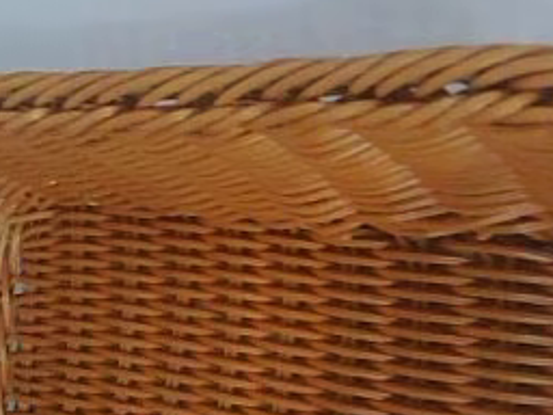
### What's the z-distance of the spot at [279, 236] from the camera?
0.331 m.

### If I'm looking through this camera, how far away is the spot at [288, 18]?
0.346 m.

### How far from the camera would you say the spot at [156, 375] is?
0.352 m.

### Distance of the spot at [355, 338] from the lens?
0.315 m.

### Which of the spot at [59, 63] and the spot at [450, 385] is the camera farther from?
The spot at [59, 63].

